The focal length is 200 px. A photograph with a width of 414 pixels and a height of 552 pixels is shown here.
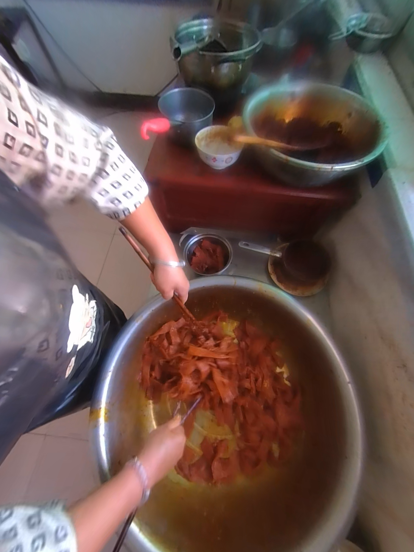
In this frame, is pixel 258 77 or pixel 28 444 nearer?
pixel 258 77

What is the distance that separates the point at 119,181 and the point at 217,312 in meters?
0.451

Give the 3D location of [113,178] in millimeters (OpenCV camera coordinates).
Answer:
(-145, -151, 317)

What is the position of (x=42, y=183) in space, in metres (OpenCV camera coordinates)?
(-0.203, -0.115, 0.254)

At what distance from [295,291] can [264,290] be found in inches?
8.67

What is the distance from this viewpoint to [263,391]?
54.8cm

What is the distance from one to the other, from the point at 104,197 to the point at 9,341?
0.801 ft

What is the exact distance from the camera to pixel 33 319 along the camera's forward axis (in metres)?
0.169

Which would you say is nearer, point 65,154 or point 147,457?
point 65,154

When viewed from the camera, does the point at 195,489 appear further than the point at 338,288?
No

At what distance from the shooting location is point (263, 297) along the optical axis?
53.8 centimetres

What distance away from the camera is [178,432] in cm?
42.2

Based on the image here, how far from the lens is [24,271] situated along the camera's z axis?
172 mm

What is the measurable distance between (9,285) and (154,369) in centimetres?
47.5

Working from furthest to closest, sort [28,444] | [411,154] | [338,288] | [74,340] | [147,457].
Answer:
[28,444] → [338,288] → [411,154] → [147,457] → [74,340]

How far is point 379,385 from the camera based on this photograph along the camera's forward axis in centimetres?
46.3

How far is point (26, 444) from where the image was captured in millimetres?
1034

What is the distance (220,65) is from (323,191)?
0.460m

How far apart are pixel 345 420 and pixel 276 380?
17.1 cm

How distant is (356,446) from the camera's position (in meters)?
0.400

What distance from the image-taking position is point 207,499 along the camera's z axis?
47.2cm

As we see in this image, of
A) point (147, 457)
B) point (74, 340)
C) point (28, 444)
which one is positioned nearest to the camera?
point (74, 340)

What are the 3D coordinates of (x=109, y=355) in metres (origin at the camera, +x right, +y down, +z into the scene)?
(-0.223, 0.183, 0.469)
